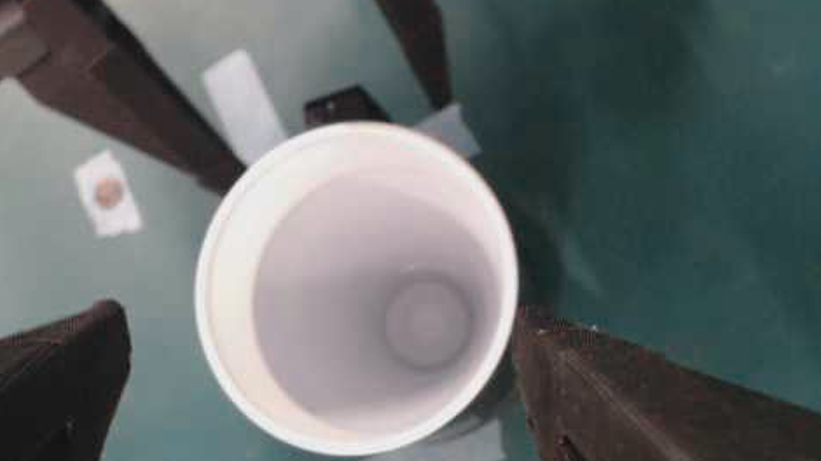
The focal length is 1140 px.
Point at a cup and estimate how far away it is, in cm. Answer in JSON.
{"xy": [364, 287], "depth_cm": 32.6}
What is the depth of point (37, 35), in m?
0.26
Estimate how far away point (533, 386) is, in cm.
14.6
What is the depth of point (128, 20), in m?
0.40
